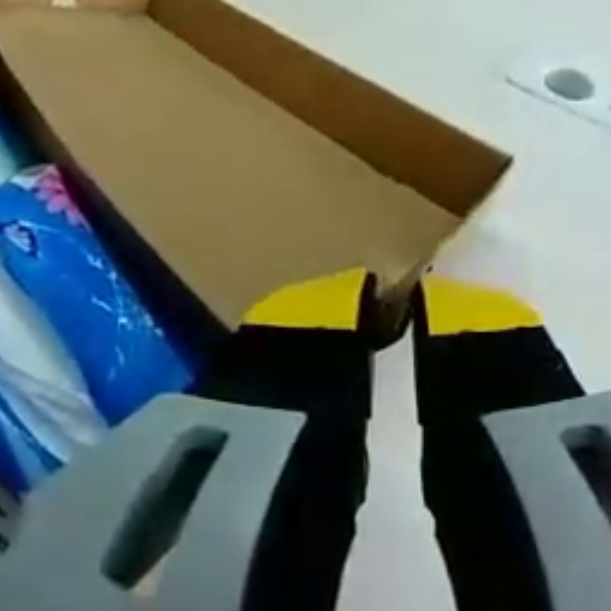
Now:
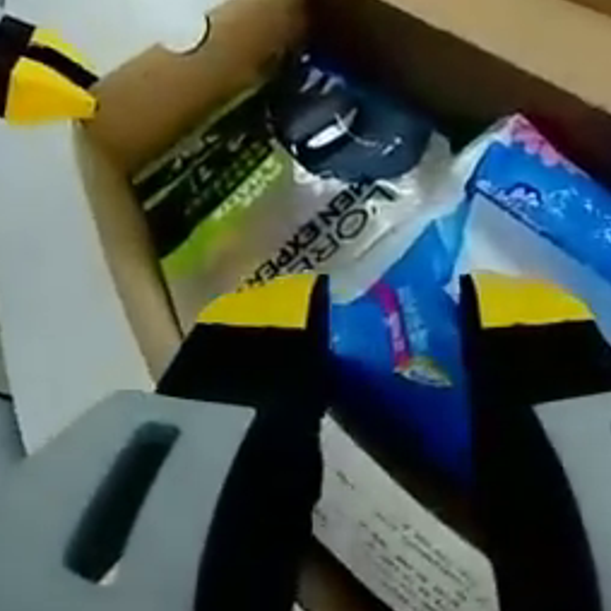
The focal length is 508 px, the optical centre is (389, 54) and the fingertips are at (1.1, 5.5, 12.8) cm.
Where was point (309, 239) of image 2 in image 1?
out of view
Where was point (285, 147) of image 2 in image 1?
out of view
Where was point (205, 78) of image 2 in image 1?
out of view
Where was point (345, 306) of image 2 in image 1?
out of view
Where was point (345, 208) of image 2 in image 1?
out of view
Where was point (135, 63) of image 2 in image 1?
out of view
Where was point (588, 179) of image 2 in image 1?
[87, 228]
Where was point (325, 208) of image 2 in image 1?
out of view
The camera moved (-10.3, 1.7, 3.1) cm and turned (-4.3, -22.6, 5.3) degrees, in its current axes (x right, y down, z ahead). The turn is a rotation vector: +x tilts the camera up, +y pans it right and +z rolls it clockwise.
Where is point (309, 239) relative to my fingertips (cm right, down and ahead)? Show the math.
In image 1: out of view, so can't triangulate
Estimated depth ≈ 16.4 cm
Right of the camera ≈ -2.7 cm
Down from the camera ≈ 6.4 cm
Offset = (right, down, depth) - fingertips = (-2.7, 6.4, 16.4) - (1.1, 5.5, 12.8) = (-3.8, 0.9, 3.6) cm
Is that point where the fingertips would close? no
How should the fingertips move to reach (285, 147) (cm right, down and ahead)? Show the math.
In image 1: out of view, so can't triangulate
Estimated depth ≈ 21.4 cm
Right of the camera ≈ -4.5 cm
Down from the camera ≈ 4.1 cm
Offset = (right, down, depth) - fingertips = (-4.5, 4.1, 21.4) - (1.1, 5.5, 12.8) = (-5.6, -1.4, 8.6) cm
Is that point where the fingertips would close? no
